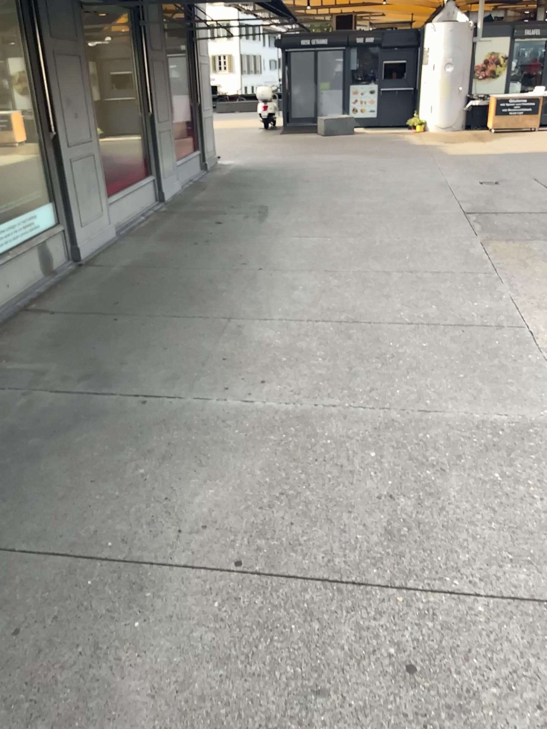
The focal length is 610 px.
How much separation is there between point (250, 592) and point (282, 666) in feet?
0.89

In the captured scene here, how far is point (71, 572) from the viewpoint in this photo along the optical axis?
6.45ft

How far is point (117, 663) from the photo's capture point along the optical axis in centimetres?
166

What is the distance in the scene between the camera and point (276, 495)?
231 centimetres

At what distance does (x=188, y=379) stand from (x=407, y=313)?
5.25ft

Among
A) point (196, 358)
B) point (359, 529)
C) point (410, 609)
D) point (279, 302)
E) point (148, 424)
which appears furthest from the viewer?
point (279, 302)

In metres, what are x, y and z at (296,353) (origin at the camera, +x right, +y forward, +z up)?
(0.14, 3.50, 0.02)

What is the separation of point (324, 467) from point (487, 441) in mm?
723

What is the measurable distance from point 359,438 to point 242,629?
111 centimetres

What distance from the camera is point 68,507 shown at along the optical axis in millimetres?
2277

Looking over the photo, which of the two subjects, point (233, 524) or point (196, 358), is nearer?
point (233, 524)

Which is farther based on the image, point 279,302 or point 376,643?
point 279,302

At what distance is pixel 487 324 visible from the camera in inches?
150

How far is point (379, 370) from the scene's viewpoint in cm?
327

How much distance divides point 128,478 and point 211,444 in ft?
1.28

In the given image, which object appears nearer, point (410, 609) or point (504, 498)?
point (410, 609)

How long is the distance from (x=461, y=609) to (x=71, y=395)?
2.11 metres

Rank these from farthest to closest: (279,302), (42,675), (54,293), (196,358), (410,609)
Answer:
(54,293)
(279,302)
(196,358)
(410,609)
(42,675)

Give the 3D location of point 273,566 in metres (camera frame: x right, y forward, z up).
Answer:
(0.00, 1.97, -0.68)

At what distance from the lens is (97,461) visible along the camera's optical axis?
8.36ft

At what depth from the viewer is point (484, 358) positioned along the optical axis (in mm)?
3369

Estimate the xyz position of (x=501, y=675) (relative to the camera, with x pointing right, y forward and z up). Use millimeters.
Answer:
(600, 1603, -834)

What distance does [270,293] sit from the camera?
14.6ft
